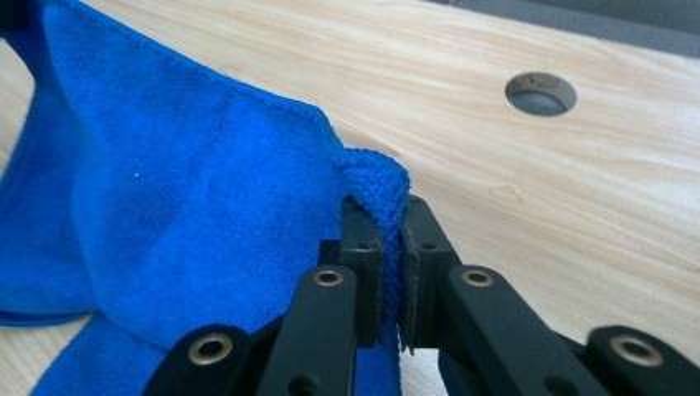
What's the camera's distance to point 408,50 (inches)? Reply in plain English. 12 in, roughly.
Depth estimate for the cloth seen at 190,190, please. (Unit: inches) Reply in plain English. Around 7 in.
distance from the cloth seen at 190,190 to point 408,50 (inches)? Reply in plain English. I get 9 in.
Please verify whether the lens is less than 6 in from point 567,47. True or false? False.
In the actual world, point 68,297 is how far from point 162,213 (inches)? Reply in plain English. About 3 in.
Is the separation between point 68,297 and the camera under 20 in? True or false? True.
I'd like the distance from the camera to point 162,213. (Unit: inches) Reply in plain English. Estimated at 7 in.
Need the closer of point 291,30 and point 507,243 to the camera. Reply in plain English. Point 507,243 is closer.
